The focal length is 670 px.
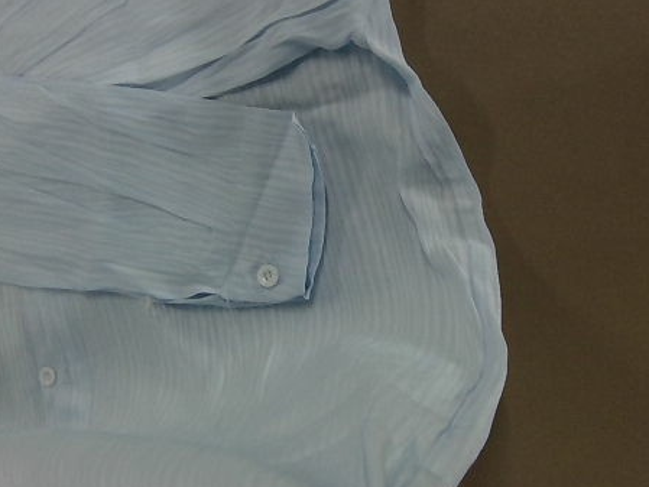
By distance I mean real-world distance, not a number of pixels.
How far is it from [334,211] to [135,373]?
0.159 meters

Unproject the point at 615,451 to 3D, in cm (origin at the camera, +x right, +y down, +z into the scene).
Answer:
(13.9, 10.0, 32.3)

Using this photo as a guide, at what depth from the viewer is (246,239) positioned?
0.372m

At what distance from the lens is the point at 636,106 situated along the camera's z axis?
1.026ft

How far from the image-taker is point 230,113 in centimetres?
37.2

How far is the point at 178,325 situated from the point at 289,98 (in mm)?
146

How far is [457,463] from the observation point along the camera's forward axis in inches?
8.55

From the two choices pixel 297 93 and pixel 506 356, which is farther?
pixel 297 93

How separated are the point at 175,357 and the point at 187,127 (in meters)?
0.134

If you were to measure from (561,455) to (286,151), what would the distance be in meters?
0.209

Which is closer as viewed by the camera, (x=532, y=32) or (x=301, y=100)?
(x=532, y=32)

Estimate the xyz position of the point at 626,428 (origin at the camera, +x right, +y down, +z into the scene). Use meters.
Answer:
(0.144, 0.088, 0.321)

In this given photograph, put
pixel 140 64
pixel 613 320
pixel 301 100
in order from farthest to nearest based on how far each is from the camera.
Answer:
pixel 140 64 → pixel 301 100 → pixel 613 320

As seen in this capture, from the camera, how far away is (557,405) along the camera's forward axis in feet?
1.083

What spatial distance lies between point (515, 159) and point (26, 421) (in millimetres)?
338

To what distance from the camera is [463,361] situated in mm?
333

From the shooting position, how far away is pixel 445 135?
0.330 meters

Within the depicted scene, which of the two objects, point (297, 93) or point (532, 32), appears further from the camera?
point (297, 93)

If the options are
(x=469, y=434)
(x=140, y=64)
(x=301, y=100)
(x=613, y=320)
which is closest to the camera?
(x=469, y=434)

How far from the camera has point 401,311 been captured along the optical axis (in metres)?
0.348

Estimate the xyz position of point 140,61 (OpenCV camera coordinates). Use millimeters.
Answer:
(-107, -106, 387)

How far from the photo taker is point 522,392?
335 mm

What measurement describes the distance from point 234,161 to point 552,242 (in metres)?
0.174
